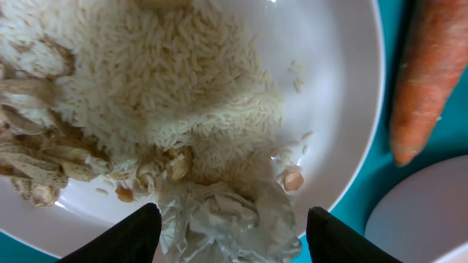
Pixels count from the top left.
Estimate how much forward motion is left before the fingertips come level with the plate at x=344, y=109.
23 mm
left shift needed to align gripper with the plate at x=344, y=109? Answer yes or no.
No
how much distance between gripper fingers and the silver wrapper at x=227, y=223
5 mm
